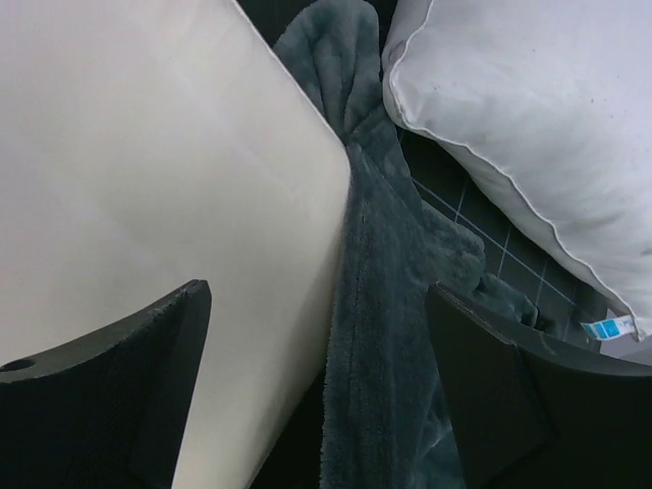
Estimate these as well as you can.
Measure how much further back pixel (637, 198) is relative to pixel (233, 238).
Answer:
17.0 centimeters
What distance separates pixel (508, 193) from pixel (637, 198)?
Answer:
11.2 centimeters
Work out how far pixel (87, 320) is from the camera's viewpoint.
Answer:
15.5 centimeters
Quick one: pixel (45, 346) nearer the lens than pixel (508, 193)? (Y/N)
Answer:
Y
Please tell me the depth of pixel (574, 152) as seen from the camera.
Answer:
31.9 centimeters
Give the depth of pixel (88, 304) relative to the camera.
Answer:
15.6 centimeters
